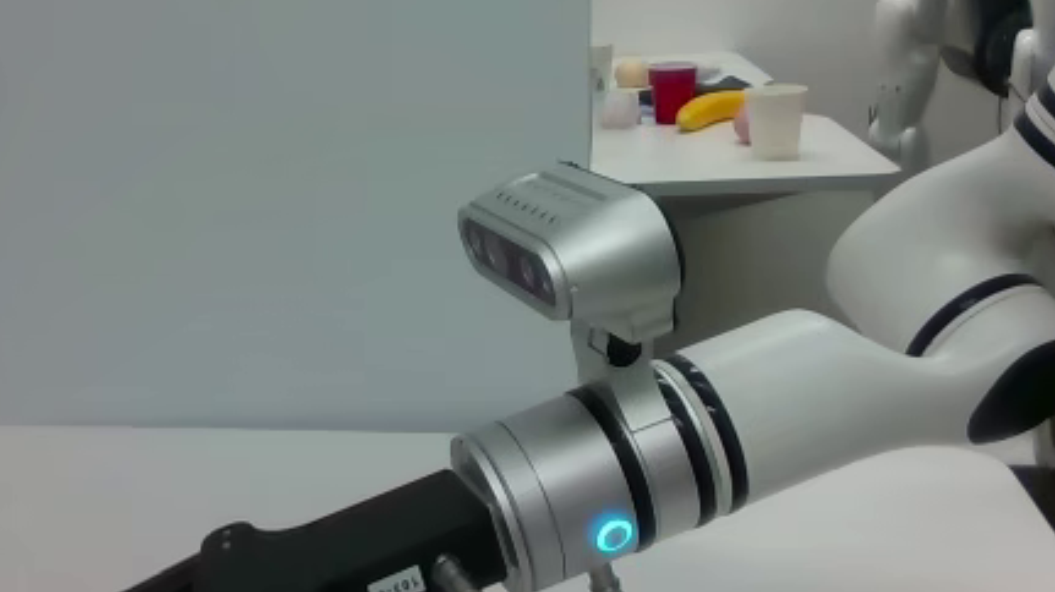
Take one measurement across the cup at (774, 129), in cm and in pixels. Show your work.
Physical size: about 8.7 cm
Edge pixels: (774, 86), (774, 160)
Apparent size = 160 - 86 = 74 px
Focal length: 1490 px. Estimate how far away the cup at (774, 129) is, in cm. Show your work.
Depth = focal length * physical size / apparent size = 1490 * 8.7 / 74 = 175.2 cm
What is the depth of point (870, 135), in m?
2.322
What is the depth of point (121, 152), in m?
0.811
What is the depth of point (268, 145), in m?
0.800
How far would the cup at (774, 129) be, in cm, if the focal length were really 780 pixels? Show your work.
Depth = focal length * physical size / apparent size = 780 * 8.7 / 74 = 91.7 cm
